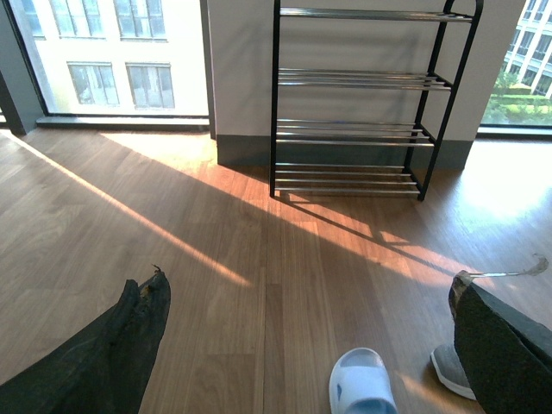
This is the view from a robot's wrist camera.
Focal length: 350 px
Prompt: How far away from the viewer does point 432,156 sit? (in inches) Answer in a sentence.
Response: The z-distance from the camera to point 432,156 is 43.3in.

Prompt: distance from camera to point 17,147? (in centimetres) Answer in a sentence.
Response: Point 17,147 has a depth from the camera of 135.6cm.

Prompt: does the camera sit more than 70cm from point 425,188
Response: Yes

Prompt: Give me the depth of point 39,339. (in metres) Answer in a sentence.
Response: Looking through the camera, point 39,339 is about 0.628m away.

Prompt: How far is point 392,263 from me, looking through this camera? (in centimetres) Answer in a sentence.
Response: The range from the camera to point 392,263 is 83.3cm.

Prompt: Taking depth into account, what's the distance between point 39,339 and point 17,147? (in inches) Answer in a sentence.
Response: The real-world distance between point 39,339 and point 17,147 is approximately 41.7in.

